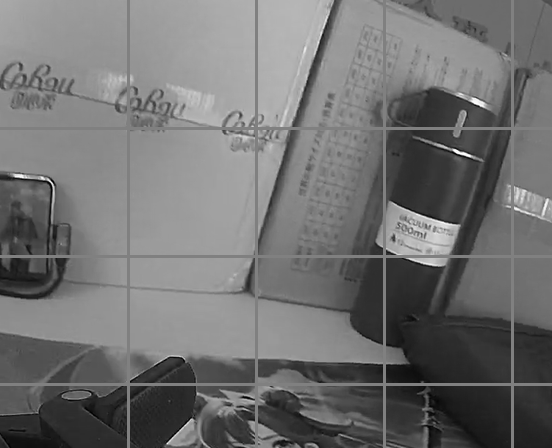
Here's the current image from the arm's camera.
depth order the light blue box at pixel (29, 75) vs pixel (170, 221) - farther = Pixel (170, 221).
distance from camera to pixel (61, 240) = 0.37 m.
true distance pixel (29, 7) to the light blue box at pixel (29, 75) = 0.05 m.
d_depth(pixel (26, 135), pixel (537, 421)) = 0.06 m.
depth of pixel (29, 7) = 0.32 m.
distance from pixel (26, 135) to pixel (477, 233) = 0.40 m.
